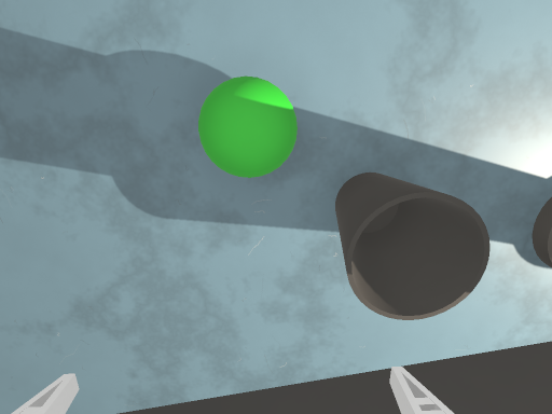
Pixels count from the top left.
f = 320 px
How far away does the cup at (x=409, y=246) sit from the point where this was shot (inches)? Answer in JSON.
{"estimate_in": 9.5}

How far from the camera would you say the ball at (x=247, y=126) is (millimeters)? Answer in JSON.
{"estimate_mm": 189}

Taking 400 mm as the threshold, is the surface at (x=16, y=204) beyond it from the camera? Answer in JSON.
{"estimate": false}

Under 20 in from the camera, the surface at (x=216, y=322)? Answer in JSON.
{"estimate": true}

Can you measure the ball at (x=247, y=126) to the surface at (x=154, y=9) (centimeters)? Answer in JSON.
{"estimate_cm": 12.1}

